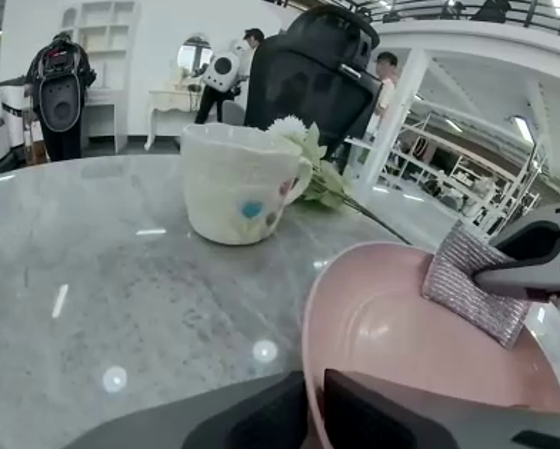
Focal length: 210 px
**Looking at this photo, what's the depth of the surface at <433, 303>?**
~16.7cm

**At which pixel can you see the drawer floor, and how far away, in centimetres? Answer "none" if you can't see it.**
none

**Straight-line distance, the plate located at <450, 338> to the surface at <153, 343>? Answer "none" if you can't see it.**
~22.4cm

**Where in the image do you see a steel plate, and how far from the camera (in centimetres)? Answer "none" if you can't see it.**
none

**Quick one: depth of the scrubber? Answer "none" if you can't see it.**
~15.8cm

